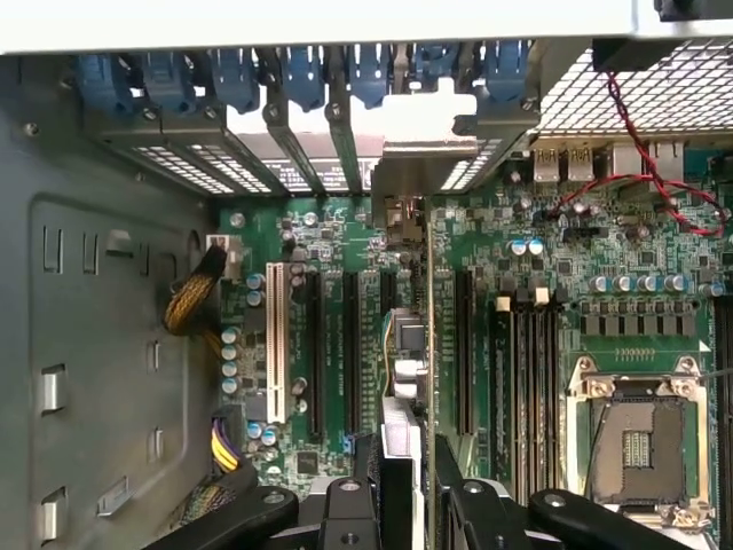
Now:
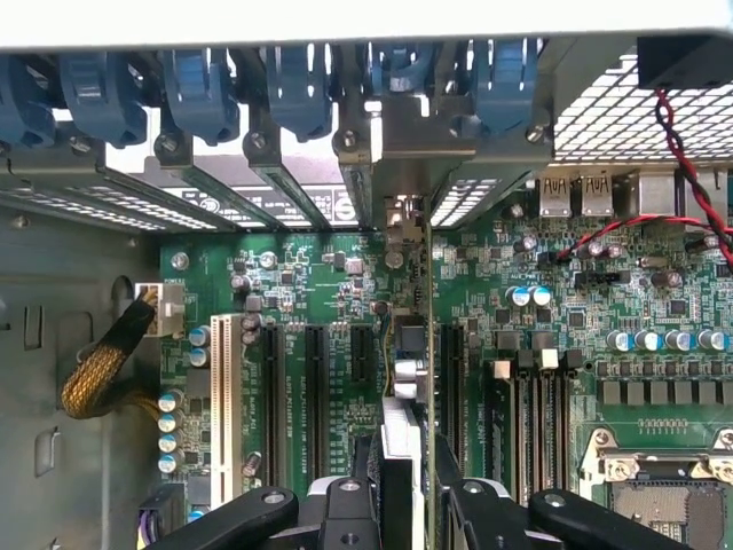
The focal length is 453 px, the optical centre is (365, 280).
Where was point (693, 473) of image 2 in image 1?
[658, 392]
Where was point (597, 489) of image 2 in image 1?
[581, 406]
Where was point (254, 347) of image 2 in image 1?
[300, 291]
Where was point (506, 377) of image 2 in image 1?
[507, 310]
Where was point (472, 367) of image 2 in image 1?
[479, 306]
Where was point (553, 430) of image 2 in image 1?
[545, 357]
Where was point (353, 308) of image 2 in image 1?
[381, 259]
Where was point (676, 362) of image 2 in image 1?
[645, 302]
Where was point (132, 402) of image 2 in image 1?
[201, 333]
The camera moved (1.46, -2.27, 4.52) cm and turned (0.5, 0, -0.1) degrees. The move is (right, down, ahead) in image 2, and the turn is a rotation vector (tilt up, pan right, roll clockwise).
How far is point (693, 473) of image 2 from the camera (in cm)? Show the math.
Same point in image 1: (658, 392)
Lens distortion: small
Without the rotation = (658, 392) rotated by (-0.5, 0, 0.1) degrees = (658, 397)
Shift in y = 397 − 473 = -76 px
Pixels from centre = 397 − 280 = 117 px
Depth = (focal length × move down − pixels from centre × move ahead) / shift = (453 × (-2.27) − 117 × 4.52) / (-76) = (-1028.31 − 528.84) / (-76) = -1557.15 / (-76) = 20.5 cm
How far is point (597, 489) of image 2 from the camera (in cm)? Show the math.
Same point in image 1: (581, 406)
Lens distortion: small
Without the rotation = (581, 406) rotated by (-0.5, 0, 0.1) degrees = (581, 411)
Shift in y = 411 − 489 = -78 px
Pixels from centre = 411 − 280 = 131 px
Depth = (focal length × move down − pixels from centre × move ahead) / shift = (453 × (-2.27) − 131 × 4.52) / (-78) = (-1028.31 − 592.12) / (-78) = -1620.43 / (-78) = 20.8 cm
